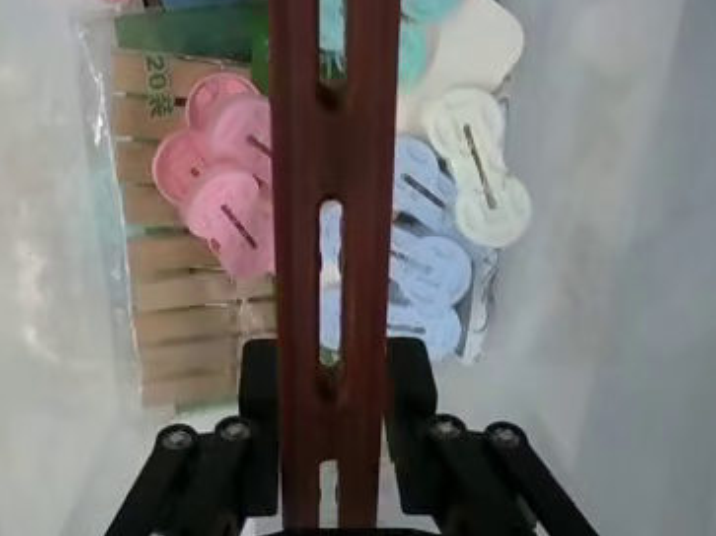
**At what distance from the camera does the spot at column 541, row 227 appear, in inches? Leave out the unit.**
13.2

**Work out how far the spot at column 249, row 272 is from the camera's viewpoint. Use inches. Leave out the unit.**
10.3

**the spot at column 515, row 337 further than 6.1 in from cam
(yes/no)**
yes

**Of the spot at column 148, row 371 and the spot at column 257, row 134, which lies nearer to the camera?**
spot at column 257, row 134

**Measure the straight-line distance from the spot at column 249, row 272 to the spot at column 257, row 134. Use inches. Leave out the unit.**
1.8

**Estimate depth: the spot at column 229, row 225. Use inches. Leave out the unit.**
9.9

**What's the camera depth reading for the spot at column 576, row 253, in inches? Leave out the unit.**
13.6

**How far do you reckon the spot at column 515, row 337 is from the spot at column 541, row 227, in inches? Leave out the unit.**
2.3

